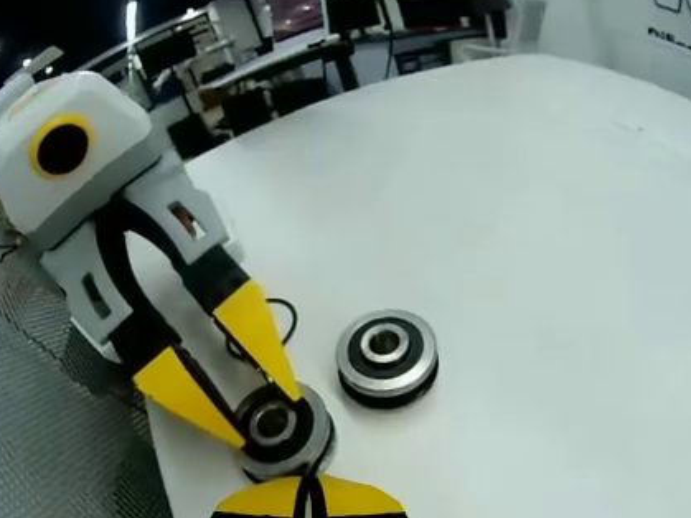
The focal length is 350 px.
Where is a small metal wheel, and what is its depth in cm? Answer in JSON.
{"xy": [388, 350], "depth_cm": 14.0}
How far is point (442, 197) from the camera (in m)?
0.237
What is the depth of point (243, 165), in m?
0.404
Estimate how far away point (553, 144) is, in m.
0.258
